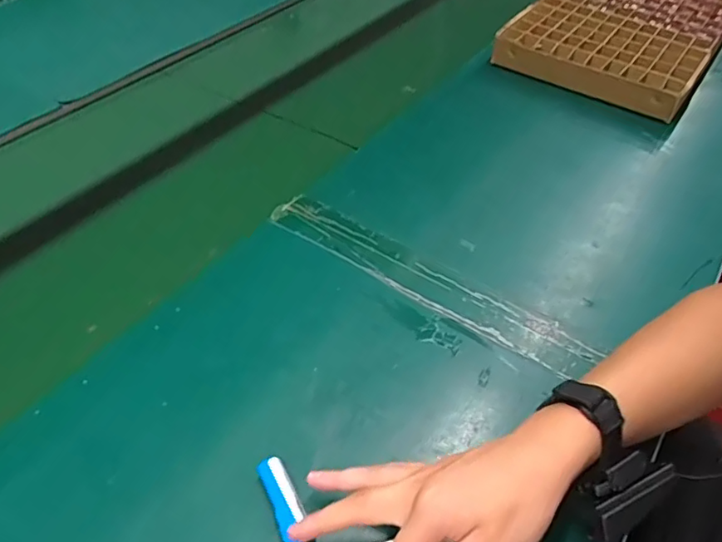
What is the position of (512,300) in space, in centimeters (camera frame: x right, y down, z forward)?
(15.0, 2.9, 54.9)

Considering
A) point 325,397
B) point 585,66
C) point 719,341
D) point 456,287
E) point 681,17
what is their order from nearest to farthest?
1. point 719,341
2. point 325,397
3. point 456,287
4. point 585,66
5. point 681,17

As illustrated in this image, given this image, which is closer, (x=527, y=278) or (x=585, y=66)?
(x=527, y=278)

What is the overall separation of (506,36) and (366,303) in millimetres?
511

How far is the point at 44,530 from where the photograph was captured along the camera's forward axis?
0.421 metres

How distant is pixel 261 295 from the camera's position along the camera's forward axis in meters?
0.558

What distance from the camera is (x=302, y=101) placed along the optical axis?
110.4cm

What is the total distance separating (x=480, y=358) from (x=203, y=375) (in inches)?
9.62

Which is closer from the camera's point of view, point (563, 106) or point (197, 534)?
point (197, 534)

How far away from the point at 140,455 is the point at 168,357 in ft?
0.287

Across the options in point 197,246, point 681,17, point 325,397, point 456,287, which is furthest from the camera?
point 681,17

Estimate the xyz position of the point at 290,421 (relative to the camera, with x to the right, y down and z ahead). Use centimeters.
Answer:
(-5.7, 12.2, 47.0)

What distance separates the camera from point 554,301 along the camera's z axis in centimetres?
54.9

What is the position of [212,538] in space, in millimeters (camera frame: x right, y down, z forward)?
(-105, 190, 414)

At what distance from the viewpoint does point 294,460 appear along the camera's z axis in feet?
1.463

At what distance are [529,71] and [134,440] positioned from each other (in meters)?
0.706

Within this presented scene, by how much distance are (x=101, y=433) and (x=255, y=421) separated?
12.0cm

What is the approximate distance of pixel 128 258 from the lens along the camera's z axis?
61.4 centimetres

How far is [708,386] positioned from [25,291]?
61.6 centimetres

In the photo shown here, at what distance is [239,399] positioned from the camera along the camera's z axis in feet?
1.591

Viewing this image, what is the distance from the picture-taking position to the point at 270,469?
42.7 cm

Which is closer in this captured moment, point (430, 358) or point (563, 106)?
point (430, 358)

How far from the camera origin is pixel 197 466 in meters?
0.448
